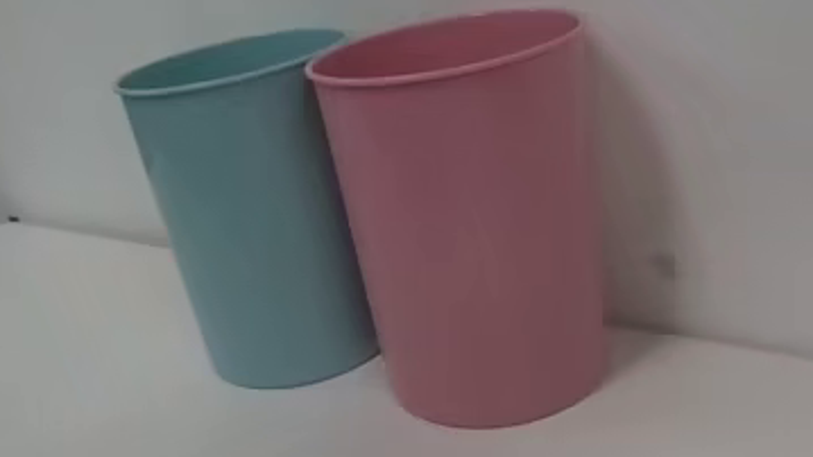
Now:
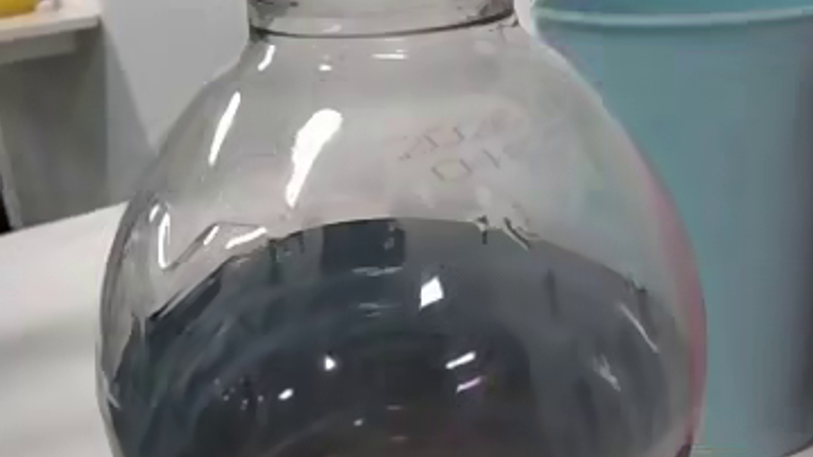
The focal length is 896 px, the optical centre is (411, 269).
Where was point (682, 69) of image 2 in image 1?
[208, 124]
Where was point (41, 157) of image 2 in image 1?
out of view
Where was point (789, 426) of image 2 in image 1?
[355, 346]
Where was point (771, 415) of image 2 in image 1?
[340, 341]
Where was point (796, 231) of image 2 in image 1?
[316, 215]
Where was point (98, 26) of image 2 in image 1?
out of view
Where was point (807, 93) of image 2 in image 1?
[293, 126]
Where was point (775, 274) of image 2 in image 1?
[311, 246]
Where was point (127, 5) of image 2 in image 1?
out of view
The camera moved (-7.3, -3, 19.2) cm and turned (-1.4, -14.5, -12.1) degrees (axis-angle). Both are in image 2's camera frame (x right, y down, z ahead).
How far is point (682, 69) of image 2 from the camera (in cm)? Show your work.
Same point in image 1: (208, 124)
Lens distortion: small
Without the rotation = (208, 124) rotated by (1.4, 14.5, 12.1) degrees = (473, 90)
Disparity in x = 473 - 682 = -209 px
Pixels from centre = 473 - 411 = 62 px
Depth = (focal length · move right - pixels from centre · move ahead) / disparity = (896 · (-7.3) - 62 · 19.2) / (-209) = (-6540.8 - 1190.4) / (-209) = -7731.2 / (-209) = 37.0 cm
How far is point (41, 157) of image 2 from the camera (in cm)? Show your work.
Same point in image 1: out of view, so can't triangulate
Depth ≈ 221.3 cm
